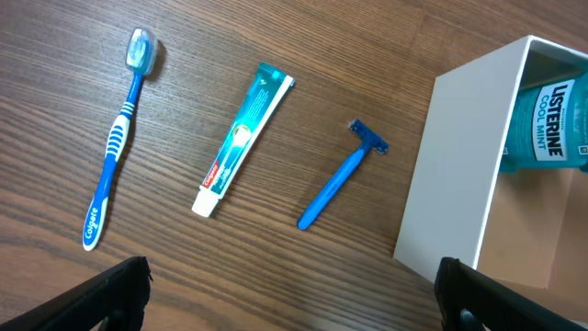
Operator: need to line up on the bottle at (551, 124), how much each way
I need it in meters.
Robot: 0.184 m right, 0.006 m up.
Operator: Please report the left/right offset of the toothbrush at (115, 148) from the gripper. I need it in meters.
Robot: 0.145 m left.
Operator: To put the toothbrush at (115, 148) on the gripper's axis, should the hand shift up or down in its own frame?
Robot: Down.
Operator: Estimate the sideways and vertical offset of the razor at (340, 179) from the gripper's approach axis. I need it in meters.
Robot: 0.041 m right, 0.056 m down.
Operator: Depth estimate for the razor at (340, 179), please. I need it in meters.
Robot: 0.267 m.
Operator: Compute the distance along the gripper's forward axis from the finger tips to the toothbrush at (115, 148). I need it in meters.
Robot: 0.152 m.
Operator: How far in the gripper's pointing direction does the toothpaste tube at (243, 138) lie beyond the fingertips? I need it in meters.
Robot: 0.166 m.
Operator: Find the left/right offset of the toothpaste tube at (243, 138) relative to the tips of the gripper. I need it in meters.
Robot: 0.042 m left.
